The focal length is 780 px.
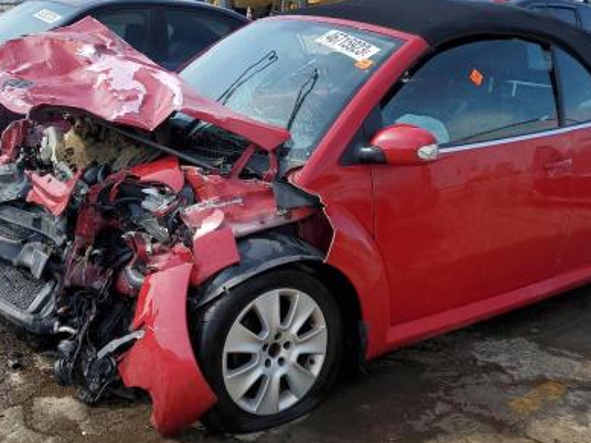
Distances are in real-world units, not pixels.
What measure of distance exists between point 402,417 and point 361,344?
1.16 feet

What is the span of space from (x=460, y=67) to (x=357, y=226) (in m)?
1.01

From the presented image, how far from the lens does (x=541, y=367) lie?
3.79 meters

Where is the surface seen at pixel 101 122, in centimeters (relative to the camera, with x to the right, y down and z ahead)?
(-84, -43, 335)

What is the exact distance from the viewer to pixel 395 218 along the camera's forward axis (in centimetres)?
327

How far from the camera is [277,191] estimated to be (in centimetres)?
303

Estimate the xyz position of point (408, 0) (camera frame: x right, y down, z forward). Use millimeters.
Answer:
(575, -1118, 3910)

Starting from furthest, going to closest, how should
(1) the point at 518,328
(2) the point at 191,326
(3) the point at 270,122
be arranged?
(1) the point at 518,328, (3) the point at 270,122, (2) the point at 191,326

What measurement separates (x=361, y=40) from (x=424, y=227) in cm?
92

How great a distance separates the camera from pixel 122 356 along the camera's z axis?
9.64ft

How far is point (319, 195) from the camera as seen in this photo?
9.97 ft

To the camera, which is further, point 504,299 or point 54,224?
point 504,299

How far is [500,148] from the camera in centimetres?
361

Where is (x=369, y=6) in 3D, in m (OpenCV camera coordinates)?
(0.37, -1.09, 3.91)

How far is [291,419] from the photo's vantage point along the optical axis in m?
3.15

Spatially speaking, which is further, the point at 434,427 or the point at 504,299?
the point at 504,299

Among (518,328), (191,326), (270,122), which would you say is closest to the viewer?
(191,326)

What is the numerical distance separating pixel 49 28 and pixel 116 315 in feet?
12.6

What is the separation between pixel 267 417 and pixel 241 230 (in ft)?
2.50

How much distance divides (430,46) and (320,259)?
3.74 feet

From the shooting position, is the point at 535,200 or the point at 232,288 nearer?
the point at 232,288

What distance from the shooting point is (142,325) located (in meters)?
2.85

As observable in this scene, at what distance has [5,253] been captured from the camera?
335cm
